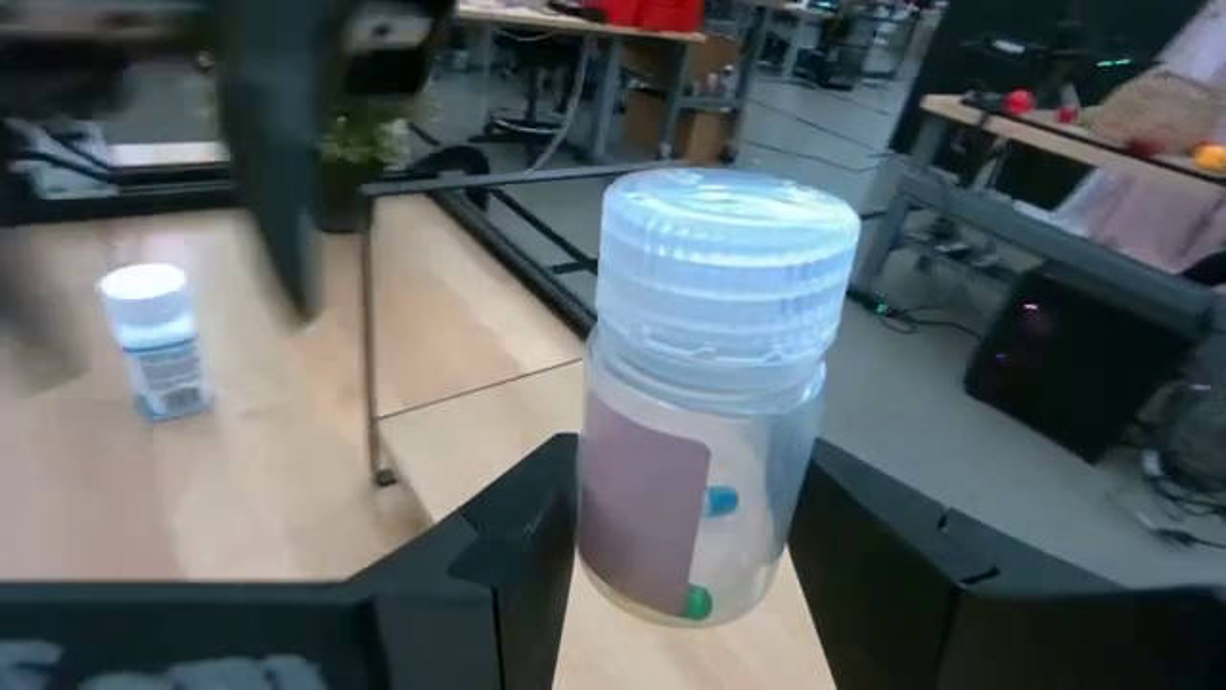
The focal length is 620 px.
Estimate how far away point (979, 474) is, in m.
1.850
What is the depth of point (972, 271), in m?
2.808
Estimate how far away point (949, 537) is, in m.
0.066
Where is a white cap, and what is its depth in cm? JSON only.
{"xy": [146, 298], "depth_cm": 33.4}
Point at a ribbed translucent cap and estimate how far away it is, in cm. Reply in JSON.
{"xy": [725, 240], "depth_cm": 6.9}
